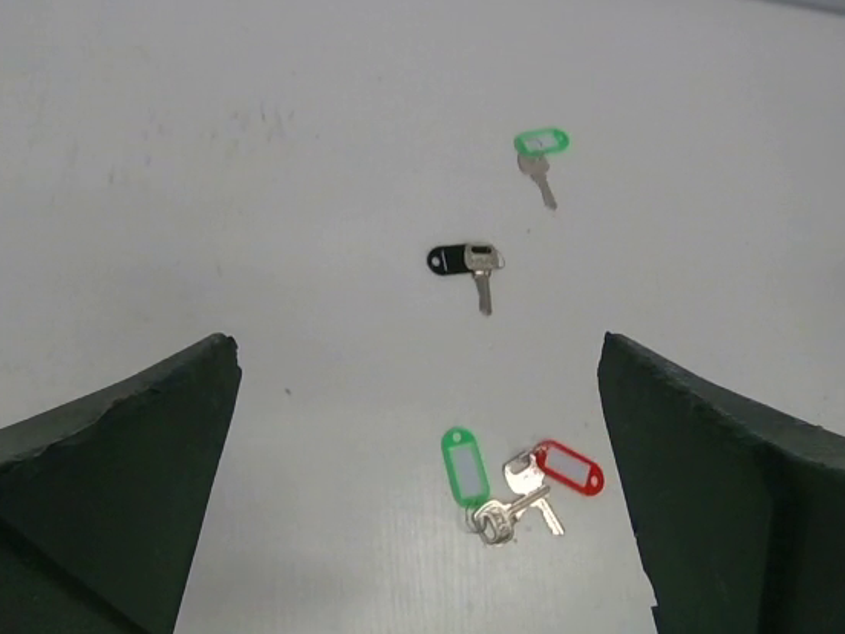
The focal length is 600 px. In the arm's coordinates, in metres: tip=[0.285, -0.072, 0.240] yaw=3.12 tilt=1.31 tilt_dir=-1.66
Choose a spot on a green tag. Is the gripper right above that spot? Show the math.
Green tag: at (536, 143)
Where the gripper would land: (331, 460)
Offset right in the picture ≈ 0.147 m
Offset up in the picture ≈ 0.250 m
Picture right, in the arm's axes = (cos(yaw), sin(yaw)) = (cos(3.12), sin(3.12)) = (-1.000, 0.022)
Picture up, in the arm's axes = (-sin(yaw), cos(yaw)) = (-0.022, -1.000)
Move = offset right × picture right + offset up × picture up = 0.147 × (-1.000, 0.022) + 0.250 × (-0.022, -1.000) = (-0.152, -0.247) m
New position = tip + move = (0.285, -0.072) + (-0.152, -0.247) = (0.133, -0.319) m
Length of the move = √((-0.152)² + (-0.247)²) = 0.290 m
Lined up (within 0.02 m)? 0.290 ≥ 0.02, so no
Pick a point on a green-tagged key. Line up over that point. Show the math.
Green-tagged key: at (461, 454)
Where the gripper would land: (331, 460)
Offset right in the picture ≈ 0.079 m
Offset up in the picture ≈ 0.007 m
Picture right, in the arm's axes = (cos(yaw), sin(yaw)) = (cos(3.12), sin(3.12)) = (-1.000, 0.022)
Picture up, in the arm's axes = (-sin(yaw), cos(yaw)) = (-0.022, -1.000)
Move = offset right × picture right + offset up × picture up = 0.079 × (-1.000, 0.022) + 0.007 × (-0.022, -1.000) = (-0.079, -0.005) m
New position = tip + move = (0.285, -0.072) + (-0.079, -0.005) = (0.206, -0.077) m
Length of the move = √((-0.079)² + (-0.005)²) = 0.079 m
Lined up before the move (within 0.02 m)? 0.079 ≥ 0.02, so no
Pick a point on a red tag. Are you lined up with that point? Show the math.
Red tag: at (561, 461)
Where the gripper would land: (331, 460)
Offset right in the picture ≈ 0.144 m
Offset up in the picture ≈ 0.004 m
Picture right, in the arm's axes = (cos(yaw), sin(yaw)) = (cos(3.12), sin(3.12)) = (-1.000, 0.022)
Picture up, in the arm's axes = (-sin(yaw), cos(yaw)) = (-0.022, -1.000)
Move = offset right × picture right + offset up × picture up = 0.144 × (-1.000, 0.022) + 0.004 × (-0.022, -1.000) = (-0.144, -0.001) m
New position = tip + move = (0.285, -0.072) + (-0.144, -0.001) = (0.141, -0.073) m
Length of the move = √((-0.144)² + (-0.001)²) = 0.144 m
Lined up (within 0.02 m)? 0.144 ≥ 0.02, so no
